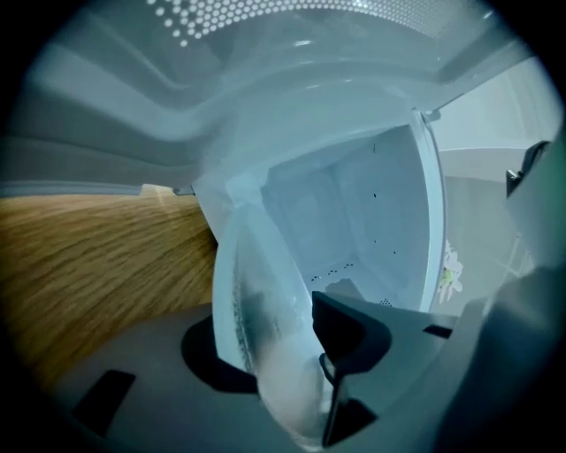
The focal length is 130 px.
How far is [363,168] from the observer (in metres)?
0.197

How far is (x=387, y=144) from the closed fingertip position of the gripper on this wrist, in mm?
186

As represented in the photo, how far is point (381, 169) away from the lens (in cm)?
15.3

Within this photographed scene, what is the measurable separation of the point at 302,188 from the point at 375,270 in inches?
10.48

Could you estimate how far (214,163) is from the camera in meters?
0.073

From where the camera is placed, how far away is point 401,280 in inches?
7.07

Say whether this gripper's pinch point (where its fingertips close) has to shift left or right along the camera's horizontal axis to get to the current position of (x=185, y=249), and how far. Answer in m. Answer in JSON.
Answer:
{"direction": "left", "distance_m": 0.084}

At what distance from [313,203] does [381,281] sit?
24.6 cm

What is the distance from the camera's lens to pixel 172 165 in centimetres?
5.5

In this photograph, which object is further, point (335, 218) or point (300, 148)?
point (335, 218)

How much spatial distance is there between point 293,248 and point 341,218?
6.09 inches

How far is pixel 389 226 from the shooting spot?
19.4 cm

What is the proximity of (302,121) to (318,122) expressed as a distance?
12 millimetres

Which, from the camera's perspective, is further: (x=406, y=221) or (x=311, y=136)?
(x=406, y=221)

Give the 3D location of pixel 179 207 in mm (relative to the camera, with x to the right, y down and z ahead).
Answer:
(-89, -17, 98)

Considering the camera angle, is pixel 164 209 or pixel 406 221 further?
pixel 406 221

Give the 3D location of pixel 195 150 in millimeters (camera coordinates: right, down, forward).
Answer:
(-45, -39, 56)

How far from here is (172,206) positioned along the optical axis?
0.090m

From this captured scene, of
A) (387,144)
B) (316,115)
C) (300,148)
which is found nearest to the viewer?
(316,115)

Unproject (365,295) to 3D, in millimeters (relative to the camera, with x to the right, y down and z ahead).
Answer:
(173, 144, 238)

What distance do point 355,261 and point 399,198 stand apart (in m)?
0.249

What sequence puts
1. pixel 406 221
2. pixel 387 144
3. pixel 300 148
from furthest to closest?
pixel 406 221
pixel 387 144
pixel 300 148

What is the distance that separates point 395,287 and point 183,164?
13.08 inches

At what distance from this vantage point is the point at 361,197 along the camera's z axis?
253 millimetres

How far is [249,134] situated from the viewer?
6.2 centimetres

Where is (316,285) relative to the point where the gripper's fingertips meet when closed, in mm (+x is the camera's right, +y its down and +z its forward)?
(79, 101, 220)

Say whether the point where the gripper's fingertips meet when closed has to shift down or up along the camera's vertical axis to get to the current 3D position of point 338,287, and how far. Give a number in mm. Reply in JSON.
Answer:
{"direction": "down", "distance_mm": 93}
